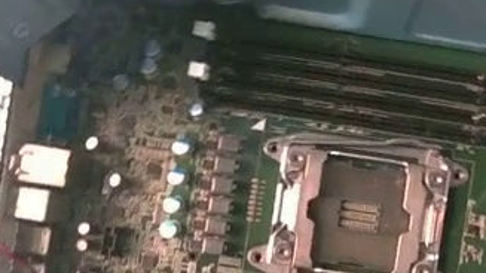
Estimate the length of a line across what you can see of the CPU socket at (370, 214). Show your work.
True size ~ 8.4 cm
Opposite edges: (275, 201), (441, 224)
Size in pixels = sqrt((441 - 275)**2 + (224 - 201)**2) = 168 px
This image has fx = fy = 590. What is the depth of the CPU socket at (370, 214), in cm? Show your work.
Depth = focal length * true size / size in pixels = 590 * 8.4 / 168 = 29.5 cm
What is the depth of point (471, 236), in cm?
29.6
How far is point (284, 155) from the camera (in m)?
0.294
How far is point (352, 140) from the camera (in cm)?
29.4
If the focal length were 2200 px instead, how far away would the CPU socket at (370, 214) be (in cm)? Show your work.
Depth = focal length * true size / size in pixels = 2200 * 8.4 / 168 = 110.0 cm
